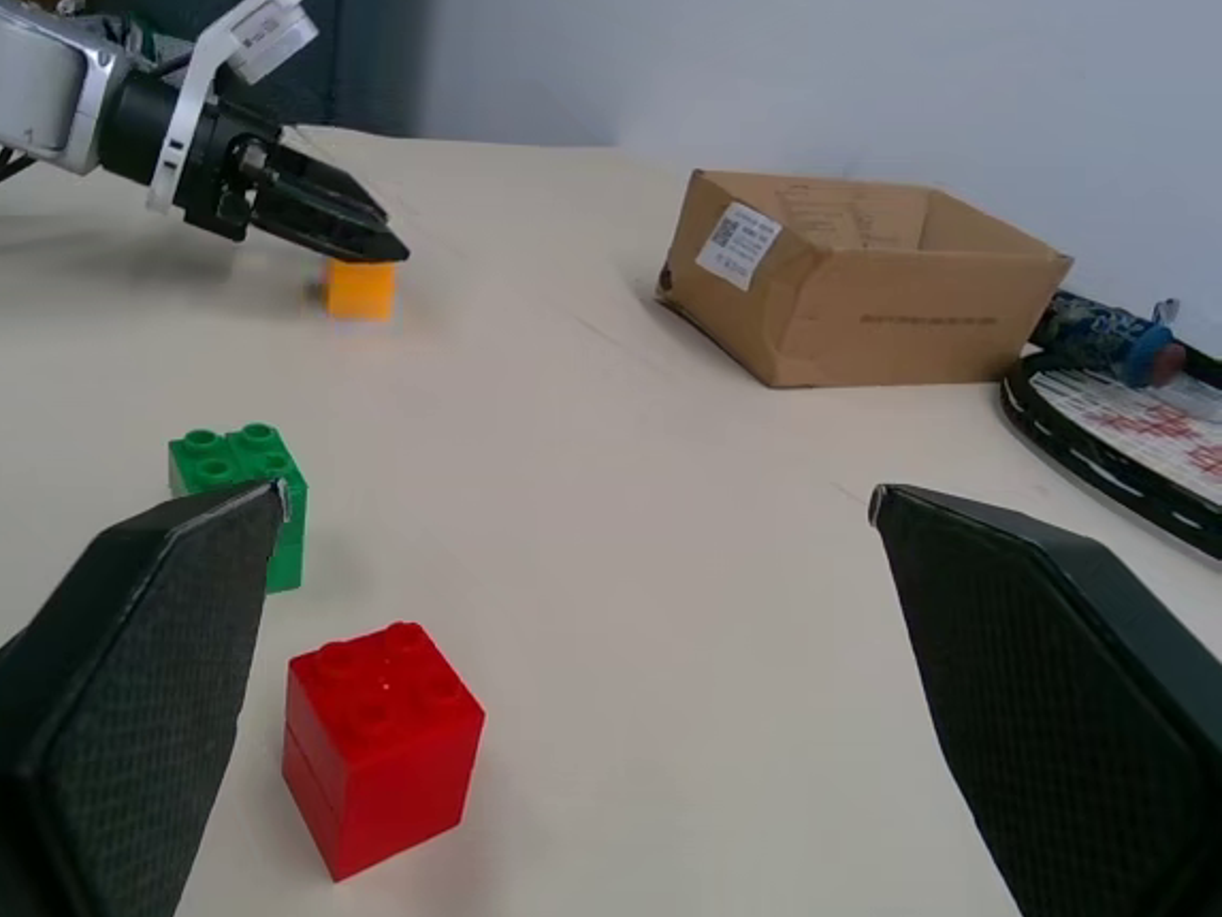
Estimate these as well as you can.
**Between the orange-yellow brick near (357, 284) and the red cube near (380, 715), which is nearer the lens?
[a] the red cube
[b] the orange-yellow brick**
[a] the red cube

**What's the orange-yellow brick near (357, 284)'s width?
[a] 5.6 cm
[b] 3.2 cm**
[b] 3.2 cm

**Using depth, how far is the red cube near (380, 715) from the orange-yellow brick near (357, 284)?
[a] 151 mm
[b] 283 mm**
[b] 283 mm

